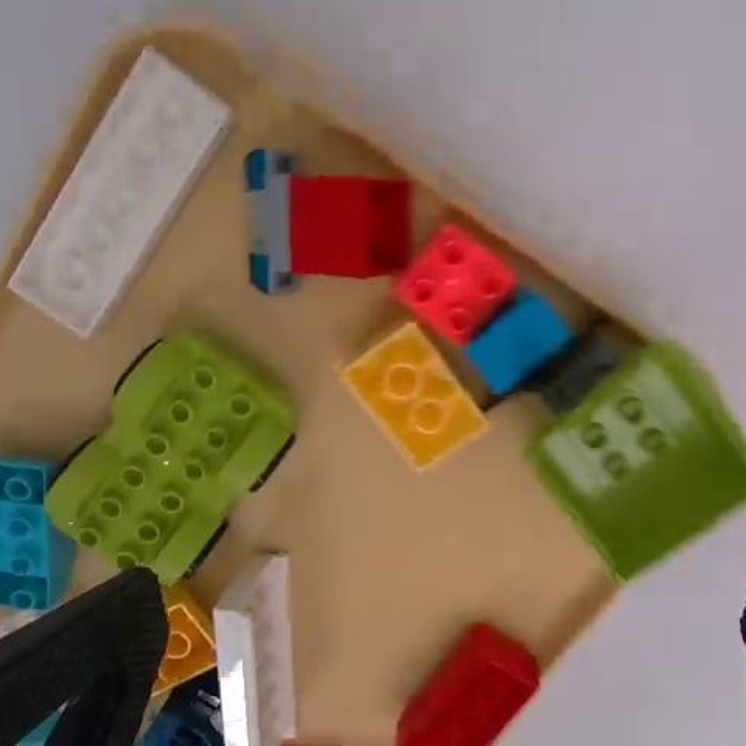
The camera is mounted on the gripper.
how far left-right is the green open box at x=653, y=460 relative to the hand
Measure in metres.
0.071 m right
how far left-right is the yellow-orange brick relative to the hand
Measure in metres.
0.016 m left
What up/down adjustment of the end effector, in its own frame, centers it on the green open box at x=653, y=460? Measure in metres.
0.049 m down
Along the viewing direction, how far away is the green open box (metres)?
0.217 m
